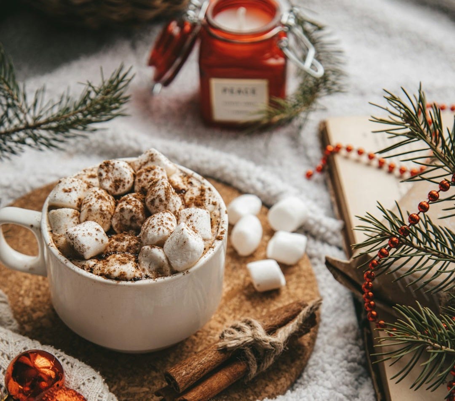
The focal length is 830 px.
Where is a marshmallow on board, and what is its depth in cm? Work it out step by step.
Position in the image: (246, 235)
Edges: (240, 255), (252, 214)
Size in pixels = √((252 - 240)² + (255 - 214)²) = 43 px
True size ≈ 2.5 cm
Distance = focal length · true size / size in pixels = 830 · 2.5 / 43 = 48.3 cm
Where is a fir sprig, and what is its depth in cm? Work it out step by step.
Position in the image: (307, 82)
Edges: (271, 129), (330, 40)
Size in pixels = √((330 - 271)² + (129 - 40)²) = 107 px
True size ≈ 7.5 cm
Distance = focal length · true size / size in pixels = 830 · 7.5 / 107 = 58.2 cm
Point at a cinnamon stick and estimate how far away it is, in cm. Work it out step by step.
Position in the image: (219, 357)
Edges: (168, 383), (305, 302)
Size in pixels = √((305 - 168)² + (383 - 302)²) = 159 px
True size ≈ 7.9 cm
Distance = focal length · true size / size in pixels = 830 · 7.9 / 159 = 41.2 cm
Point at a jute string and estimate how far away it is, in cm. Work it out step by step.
Position in the image: (262, 341)
Edges: (220, 349), (322, 301)
Size in pixels = √((322 - 220)² + (349 - 301)²) = 113 px
True size ≈ 5.7 cm
Distance = focal length · true size / size in pixels = 830 · 5.7 / 113 = 41.9 cm
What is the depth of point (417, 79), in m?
0.636
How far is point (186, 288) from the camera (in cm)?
39.5
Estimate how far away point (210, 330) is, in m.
0.445
